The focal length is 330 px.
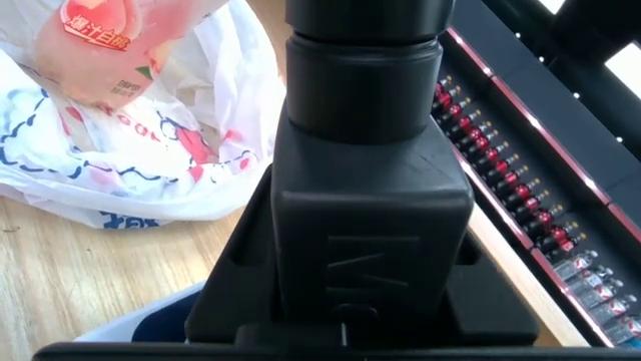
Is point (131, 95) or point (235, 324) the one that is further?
point (131, 95)

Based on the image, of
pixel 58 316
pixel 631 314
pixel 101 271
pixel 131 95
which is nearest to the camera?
pixel 58 316

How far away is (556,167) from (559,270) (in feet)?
1.603

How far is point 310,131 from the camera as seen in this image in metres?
0.064

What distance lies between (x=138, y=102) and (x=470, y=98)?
1790 mm

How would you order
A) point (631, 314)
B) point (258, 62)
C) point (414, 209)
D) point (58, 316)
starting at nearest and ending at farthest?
point (414, 209)
point (58, 316)
point (258, 62)
point (631, 314)

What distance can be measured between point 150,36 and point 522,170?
5.993 ft

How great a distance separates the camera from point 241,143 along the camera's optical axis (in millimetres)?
303

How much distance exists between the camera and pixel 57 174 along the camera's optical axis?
14.2cm

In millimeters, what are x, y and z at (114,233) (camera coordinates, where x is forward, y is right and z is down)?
(179, -112, 28)

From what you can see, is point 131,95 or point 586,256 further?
point 586,256

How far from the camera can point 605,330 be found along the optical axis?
1389 millimetres

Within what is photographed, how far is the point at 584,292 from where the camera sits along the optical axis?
1460 millimetres

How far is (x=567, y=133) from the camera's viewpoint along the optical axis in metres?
1.582

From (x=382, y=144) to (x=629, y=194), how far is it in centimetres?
200.8

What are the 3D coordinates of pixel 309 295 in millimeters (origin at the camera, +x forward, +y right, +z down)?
(64, -2, 22)

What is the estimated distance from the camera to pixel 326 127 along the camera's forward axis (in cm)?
6.2

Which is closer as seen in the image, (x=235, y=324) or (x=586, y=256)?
(x=235, y=324)

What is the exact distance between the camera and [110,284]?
160 mm

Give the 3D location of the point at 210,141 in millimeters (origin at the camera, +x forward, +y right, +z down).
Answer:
(314, -103, -38)

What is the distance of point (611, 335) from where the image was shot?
1.375 metres

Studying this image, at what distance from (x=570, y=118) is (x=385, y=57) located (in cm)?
200.2

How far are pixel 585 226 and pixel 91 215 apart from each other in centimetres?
194.8
